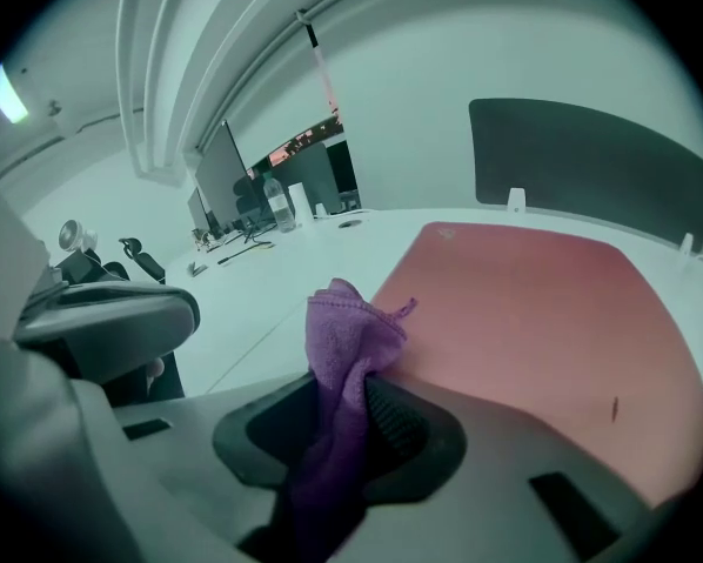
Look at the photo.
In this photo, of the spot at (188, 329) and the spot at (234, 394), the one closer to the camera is the spot at (188, 329).
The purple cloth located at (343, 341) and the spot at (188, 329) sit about 86 mm from each other.
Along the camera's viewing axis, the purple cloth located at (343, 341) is 97 mm out.
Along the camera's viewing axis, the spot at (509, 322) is 124 mm out.
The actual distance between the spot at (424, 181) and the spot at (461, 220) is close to 385 mm.
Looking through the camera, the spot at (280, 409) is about 62 mm away.
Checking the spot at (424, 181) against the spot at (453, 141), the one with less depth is the spot at (453, 141).
